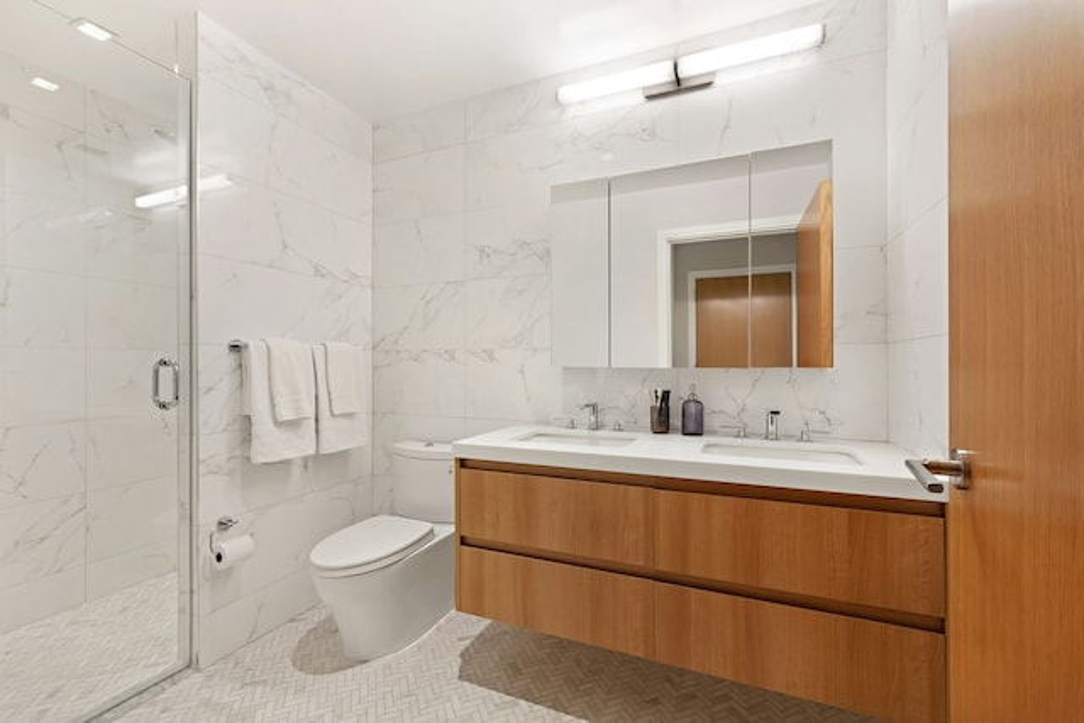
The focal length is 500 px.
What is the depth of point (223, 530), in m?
1.86
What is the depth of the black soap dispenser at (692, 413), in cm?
188.3
